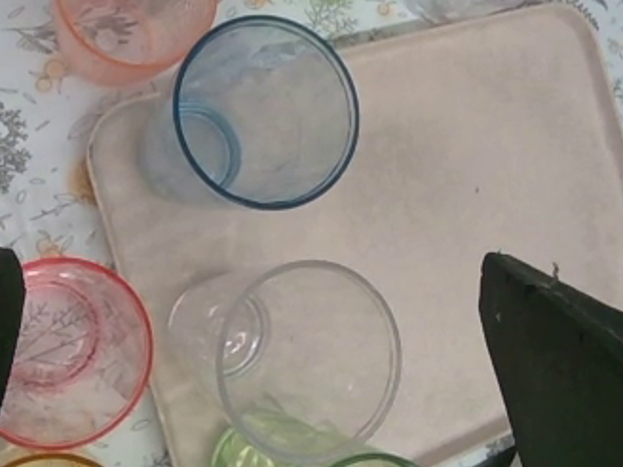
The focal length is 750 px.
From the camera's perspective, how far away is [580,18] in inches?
21.66

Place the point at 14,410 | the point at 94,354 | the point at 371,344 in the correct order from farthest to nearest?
the point at 94,354 > the point at 14,410 > the point at 371,344

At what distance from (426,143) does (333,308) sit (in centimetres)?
20.0

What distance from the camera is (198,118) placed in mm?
429

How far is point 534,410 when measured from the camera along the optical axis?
4.97 inches

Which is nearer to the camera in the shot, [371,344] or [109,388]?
[371,344]

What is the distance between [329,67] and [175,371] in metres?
0.20

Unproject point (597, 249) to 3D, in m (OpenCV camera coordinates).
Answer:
(0.205, 0.010, 0.559)

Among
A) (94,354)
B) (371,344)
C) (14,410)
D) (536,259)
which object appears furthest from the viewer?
(536,259)

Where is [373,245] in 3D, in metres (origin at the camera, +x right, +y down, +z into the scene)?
(0.039, 0.007, 0.485)

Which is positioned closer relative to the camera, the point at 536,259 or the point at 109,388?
the point at 109,388

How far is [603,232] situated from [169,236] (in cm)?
32.1

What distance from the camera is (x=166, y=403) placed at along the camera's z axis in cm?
42.7

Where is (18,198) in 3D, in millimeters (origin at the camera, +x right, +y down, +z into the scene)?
(-163, -19, 399)

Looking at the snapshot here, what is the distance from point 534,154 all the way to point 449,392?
0.580 feet

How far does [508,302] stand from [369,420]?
202mm

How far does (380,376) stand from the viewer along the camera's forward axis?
13.18 inches

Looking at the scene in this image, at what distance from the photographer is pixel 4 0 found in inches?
15.66

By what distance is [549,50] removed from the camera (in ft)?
1.80

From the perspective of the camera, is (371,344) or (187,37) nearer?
(371,344)

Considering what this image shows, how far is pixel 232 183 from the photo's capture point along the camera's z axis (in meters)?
0.43

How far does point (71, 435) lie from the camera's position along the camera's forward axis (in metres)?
0.33

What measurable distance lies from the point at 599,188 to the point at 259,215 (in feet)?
0.87
